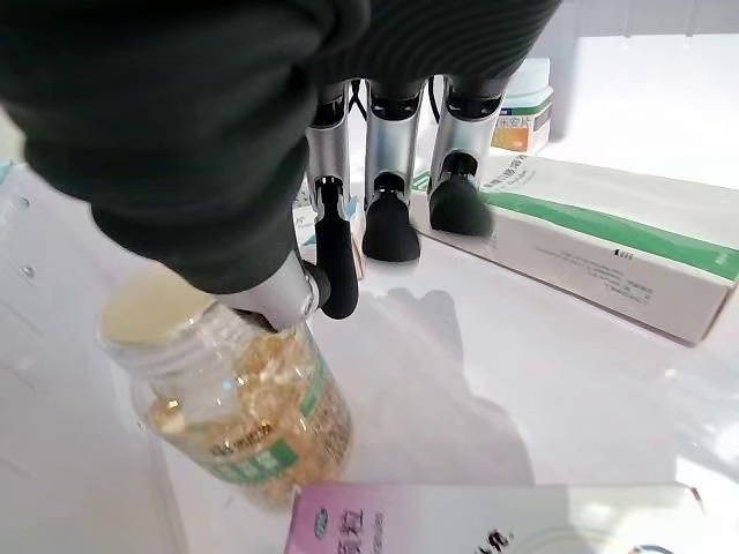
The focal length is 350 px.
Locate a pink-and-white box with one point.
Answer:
(484, 521)

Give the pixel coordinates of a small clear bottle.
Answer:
(237, 398)

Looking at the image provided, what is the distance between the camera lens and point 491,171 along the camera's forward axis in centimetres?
24.2

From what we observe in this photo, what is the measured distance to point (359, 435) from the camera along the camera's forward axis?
0.523 feet
